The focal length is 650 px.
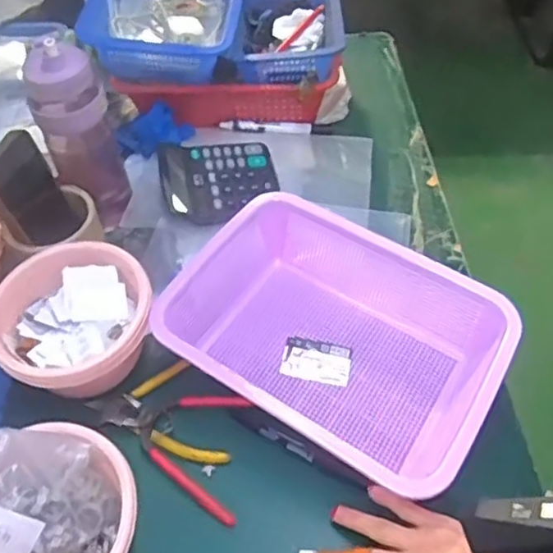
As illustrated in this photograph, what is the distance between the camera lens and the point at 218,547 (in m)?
0.608

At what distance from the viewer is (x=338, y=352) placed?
2.313 feet

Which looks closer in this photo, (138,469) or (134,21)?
(138,469)

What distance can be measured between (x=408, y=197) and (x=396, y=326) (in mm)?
211

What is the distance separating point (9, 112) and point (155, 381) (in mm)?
503

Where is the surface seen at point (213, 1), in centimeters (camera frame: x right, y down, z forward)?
(-9.7, -42.3, 94.6)

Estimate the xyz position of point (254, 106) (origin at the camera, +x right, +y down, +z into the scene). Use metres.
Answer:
(-0.032, -0.247, 0.907)

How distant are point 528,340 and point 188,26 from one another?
131.2 centimetres

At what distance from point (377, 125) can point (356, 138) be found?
62mm

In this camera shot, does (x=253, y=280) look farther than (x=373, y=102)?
No

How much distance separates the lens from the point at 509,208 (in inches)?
78.33

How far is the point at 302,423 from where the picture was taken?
56.9 centimetres

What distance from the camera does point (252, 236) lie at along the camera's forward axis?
0.733 meters

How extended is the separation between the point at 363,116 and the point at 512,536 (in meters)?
0.674

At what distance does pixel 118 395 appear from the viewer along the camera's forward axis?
68.3 centimetres

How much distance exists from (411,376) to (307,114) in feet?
1.362

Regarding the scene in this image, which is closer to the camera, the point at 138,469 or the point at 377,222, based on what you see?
the point at 138,469

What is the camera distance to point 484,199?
202.3cm

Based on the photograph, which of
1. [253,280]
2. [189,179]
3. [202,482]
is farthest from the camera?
[189,179]

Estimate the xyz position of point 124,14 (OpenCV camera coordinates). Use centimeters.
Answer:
(-22.0, -37.9, 89.3)

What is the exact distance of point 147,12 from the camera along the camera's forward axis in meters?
0.919

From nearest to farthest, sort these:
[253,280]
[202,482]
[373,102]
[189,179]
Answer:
[202,482], [253,280], [189,179], [373,102]

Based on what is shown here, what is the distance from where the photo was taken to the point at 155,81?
2.825 ft
